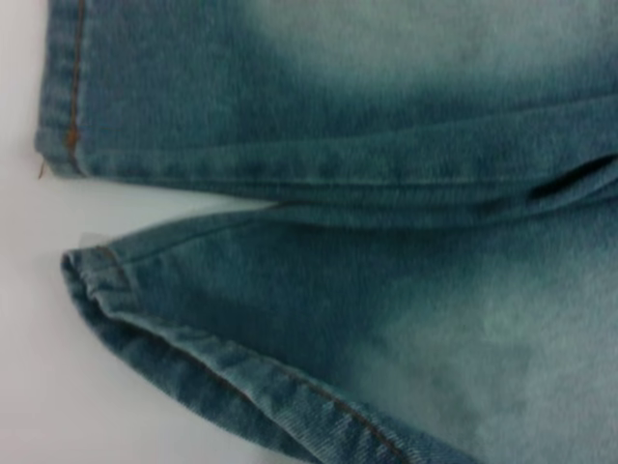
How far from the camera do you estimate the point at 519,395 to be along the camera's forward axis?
0.615 feet

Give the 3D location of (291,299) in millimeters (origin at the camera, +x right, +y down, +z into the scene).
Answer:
(-4, 23, 207)

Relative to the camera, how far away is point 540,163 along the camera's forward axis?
19.1 centimetres

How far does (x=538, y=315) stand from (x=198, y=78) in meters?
0.148

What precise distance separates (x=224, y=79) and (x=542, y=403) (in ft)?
0.518

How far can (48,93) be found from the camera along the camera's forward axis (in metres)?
0.226

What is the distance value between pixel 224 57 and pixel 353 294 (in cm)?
10.3

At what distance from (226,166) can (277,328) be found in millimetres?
61

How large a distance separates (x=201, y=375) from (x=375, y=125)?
10.8 centimetres

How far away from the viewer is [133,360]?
0.688ft

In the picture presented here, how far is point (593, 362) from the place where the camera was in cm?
18.8

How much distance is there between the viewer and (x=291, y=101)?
0.720 feet

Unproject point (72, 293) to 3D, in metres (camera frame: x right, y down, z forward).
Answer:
(-0.082, 0.021, 0.213)

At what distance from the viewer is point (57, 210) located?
0.219 m

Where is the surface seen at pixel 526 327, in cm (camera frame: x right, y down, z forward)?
(7.2, 3.0, 19.0)

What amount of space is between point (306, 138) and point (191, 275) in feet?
0.211

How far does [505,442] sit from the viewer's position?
18.7 cm

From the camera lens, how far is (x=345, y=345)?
202 mm
